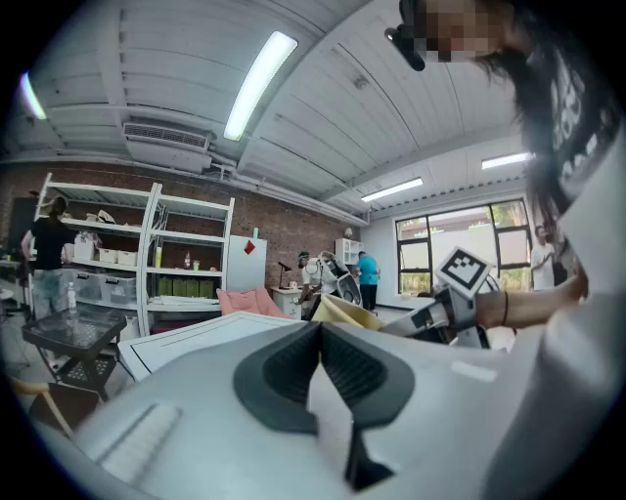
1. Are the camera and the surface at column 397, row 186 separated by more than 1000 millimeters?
Yes.
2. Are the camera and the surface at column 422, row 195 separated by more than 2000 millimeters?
Yes.
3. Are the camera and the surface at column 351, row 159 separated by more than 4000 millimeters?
No.
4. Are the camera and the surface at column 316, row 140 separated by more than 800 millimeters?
Yes.
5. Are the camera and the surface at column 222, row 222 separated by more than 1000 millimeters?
Yes.
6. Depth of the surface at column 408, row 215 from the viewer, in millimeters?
3969 millimeters.
